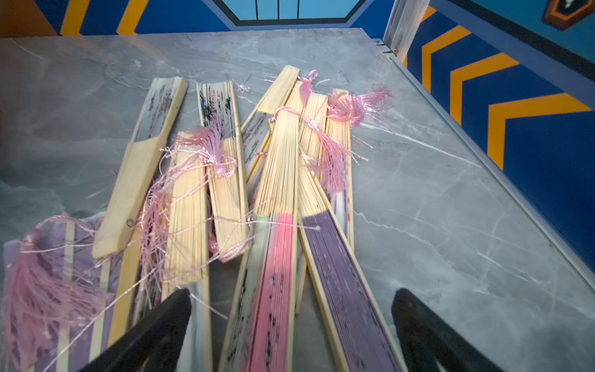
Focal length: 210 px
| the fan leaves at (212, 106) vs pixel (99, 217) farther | fan leaves at (212, 106) |
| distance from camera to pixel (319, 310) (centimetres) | 13 |
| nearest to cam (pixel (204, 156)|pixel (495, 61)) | pixel (204, 156) |
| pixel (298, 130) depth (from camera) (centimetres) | 19 |
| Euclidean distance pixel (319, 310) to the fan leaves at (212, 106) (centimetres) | 21 |
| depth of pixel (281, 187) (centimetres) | 15 |
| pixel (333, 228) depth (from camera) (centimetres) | 14 |
